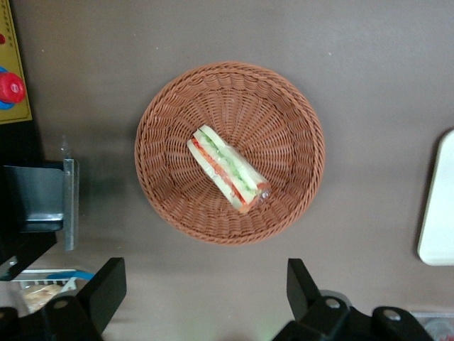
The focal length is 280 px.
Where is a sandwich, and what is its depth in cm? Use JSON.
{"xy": [228, 169], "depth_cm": 38.8}
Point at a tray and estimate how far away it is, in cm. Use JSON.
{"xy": [440, 206], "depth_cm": 49.4}
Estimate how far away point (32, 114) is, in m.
0.47
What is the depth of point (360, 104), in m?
0.44
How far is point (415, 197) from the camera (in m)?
0.49
